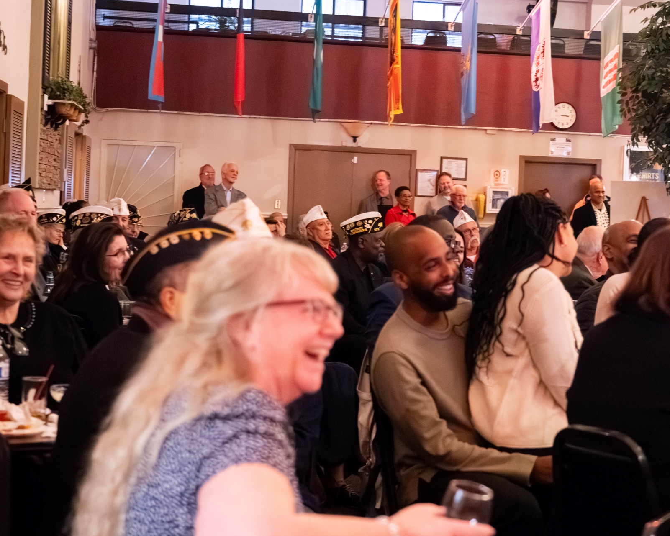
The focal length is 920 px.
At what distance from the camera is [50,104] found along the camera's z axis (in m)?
9.25

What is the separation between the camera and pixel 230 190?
12132 millimetres

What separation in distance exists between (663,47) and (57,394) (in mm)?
7386

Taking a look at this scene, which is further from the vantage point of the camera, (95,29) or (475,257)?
(95,29)

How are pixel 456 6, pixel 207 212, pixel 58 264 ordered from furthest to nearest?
pixel 456 6 → pixel 207 212 → pixel 58 264

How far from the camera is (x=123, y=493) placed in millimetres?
1330

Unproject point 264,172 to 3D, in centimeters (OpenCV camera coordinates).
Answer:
(-100, -136, 1303)

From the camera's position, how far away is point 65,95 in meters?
9.24

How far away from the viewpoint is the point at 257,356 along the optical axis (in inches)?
53.1

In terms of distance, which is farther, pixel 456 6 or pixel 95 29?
pixel 456 6

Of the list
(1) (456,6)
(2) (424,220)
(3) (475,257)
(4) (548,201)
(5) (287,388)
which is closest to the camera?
(5) (287,388)

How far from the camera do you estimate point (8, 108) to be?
7603mm

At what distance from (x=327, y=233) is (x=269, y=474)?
20.3 ft

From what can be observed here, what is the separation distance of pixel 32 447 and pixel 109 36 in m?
10.8

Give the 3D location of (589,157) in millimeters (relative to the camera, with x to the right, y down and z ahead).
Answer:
(3711, -1620, 13294)

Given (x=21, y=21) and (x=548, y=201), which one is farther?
(x=21, y=21)

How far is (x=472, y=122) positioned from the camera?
13104 millimetres

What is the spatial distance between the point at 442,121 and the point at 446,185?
201cm

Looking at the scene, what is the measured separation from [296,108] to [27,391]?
10.2 m

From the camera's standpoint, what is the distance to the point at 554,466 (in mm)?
2418

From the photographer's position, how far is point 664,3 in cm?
880

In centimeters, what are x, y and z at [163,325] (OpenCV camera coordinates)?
(-36, 12, 197)

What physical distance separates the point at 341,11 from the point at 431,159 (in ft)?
15.0
